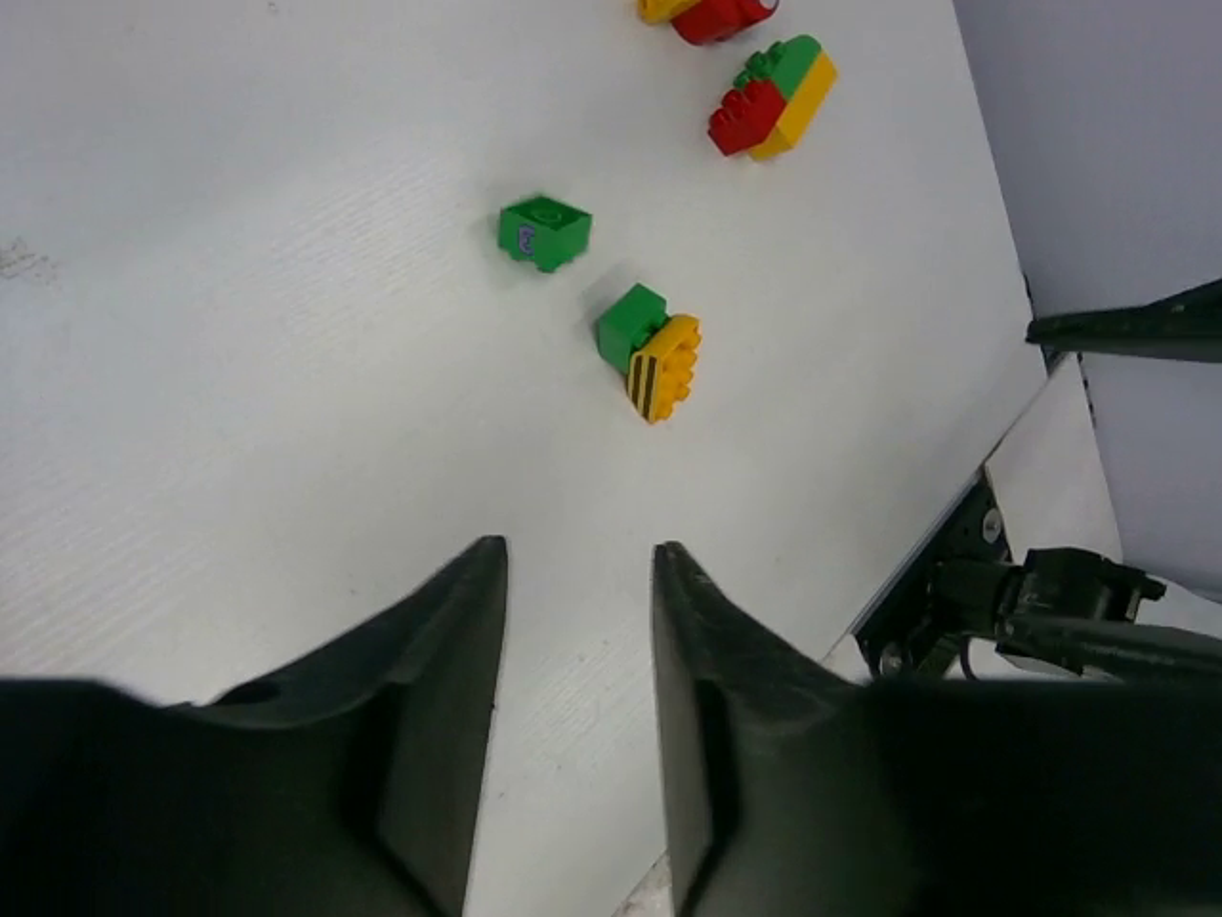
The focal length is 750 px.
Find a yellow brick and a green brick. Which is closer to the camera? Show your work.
Yellow brick: at (787, 134), depth ≈ 42.0 cm
Green brick: at (634, 319), depth ≈ 37.1 cm
Compare the depths: 37.1 < 42.0
Closer to the camera: green brick
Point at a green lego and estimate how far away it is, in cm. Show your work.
Pixel: (545, 230)
Edges: (500, 215), (583, 249)
Apparent span = √((583 − 500)² + (249 − 215)²) = 90 px
Real span ≈ 4.1 cm
Depth = focal length × real span / apparent span = 750 × 4.1 / 90 = 34.2 cm
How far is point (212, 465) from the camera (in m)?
0.296
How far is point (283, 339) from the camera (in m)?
0.307
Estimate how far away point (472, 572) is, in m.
0.122
